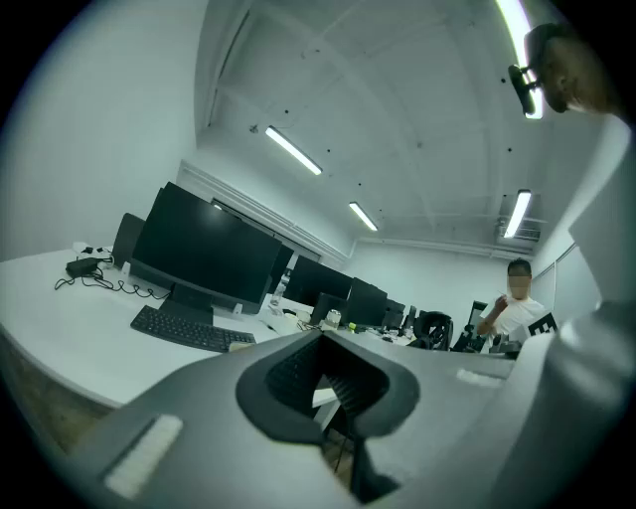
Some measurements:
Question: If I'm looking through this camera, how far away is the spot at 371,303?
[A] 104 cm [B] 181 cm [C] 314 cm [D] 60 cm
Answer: A

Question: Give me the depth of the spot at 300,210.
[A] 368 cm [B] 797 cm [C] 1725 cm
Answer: A

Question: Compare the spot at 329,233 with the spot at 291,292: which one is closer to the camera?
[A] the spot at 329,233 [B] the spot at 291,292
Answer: B

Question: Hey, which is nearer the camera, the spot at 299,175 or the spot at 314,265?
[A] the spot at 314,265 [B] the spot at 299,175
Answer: A

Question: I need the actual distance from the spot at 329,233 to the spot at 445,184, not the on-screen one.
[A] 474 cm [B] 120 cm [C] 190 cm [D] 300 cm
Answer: D

